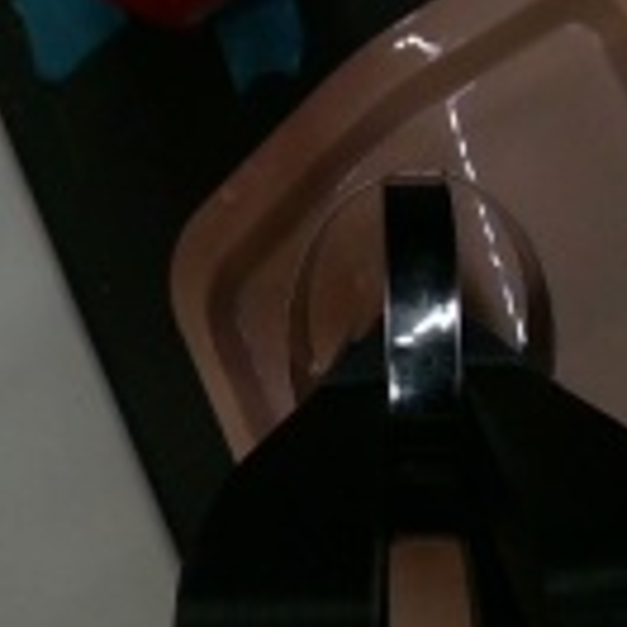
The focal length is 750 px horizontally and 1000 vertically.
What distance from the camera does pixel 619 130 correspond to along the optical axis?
0.211 m

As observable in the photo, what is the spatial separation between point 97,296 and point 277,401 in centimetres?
5.8

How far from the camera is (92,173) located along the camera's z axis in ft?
0.734

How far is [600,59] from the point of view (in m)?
0.211

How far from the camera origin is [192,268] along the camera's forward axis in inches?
8.27

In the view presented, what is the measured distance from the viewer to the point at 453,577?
21.0 centimetres

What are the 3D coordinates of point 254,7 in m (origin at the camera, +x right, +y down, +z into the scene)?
(-0.018, -0.068, 0.220)

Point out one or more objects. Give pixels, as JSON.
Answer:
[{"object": "thin metal cookie cutter", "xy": [415, 311]}]

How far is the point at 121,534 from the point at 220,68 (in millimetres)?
104

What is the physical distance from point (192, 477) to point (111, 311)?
0.043 metres

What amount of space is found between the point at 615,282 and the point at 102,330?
0.149m

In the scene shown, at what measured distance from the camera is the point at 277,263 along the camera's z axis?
0.217 meters

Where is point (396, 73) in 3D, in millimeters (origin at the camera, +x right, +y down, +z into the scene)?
(24, -51, 209)

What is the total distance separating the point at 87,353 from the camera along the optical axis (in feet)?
0.716

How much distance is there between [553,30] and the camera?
0.212 m
